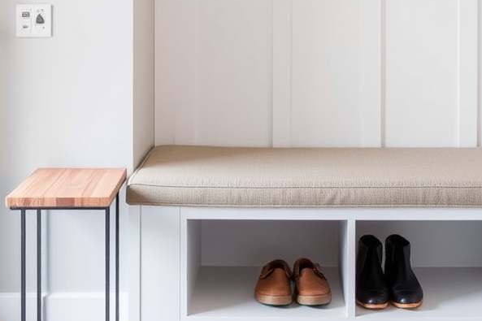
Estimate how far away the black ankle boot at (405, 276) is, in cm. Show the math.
Edges: (393, 234), (408, 309)
Actual size across the line of sight ≈ 22.5 cm
Apparent size = √((408 - 393)² + (309 - 234)²) = 76 px
Focal length ≈ 860 px
Distance = focal length · actual size / apparent size = 860 · 22.5 / 76 = 254.6 cm
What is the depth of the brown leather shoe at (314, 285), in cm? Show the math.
Edges: (308, 258), (308, 306)
Actual size across the line of sight ≈ 13.5 cm
Apparent size = 306 - 258 = 48 px
Distance = focal length · actual size / apparent size = 860 · 13.5 / 48 = 241.9 cm
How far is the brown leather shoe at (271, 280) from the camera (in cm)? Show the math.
Edges: (275, 259), (275, 306)
Actual size across the line of sight ≈ 13.5 cm
Apparent size = 306 - 259 = 47 px
Distance = focal length · actual size / apparent size = 860 · 13.5 / 47 = 247.0 cm
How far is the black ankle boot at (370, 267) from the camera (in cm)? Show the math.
Edges: (367, 234), (373, 310)
Actual size across the line of sight ≈ 22.1 cm
Apparent size = √((373 - 367)² + (310 - 234)²) = 76 px
Distance = focal length · actual size / apparent size = 860 · 22.1 / 76 = 250.1 cm
